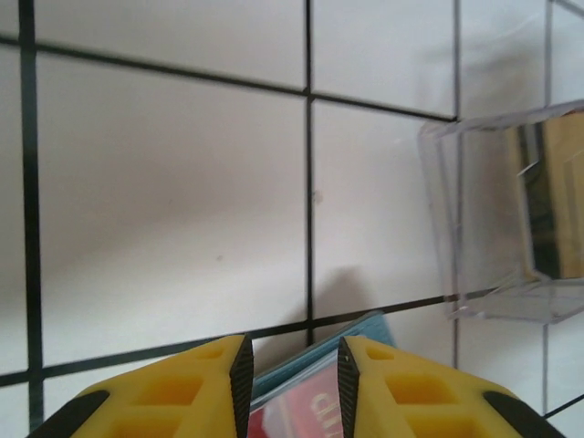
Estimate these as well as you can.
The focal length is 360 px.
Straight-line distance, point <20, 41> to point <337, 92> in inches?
4.6 in
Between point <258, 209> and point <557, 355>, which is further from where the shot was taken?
point <557, 355>
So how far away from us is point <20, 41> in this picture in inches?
4.2 in
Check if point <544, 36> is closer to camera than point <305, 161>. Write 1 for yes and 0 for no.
0
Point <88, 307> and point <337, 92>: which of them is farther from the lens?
point <337, 92>
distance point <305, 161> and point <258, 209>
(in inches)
1.2 in
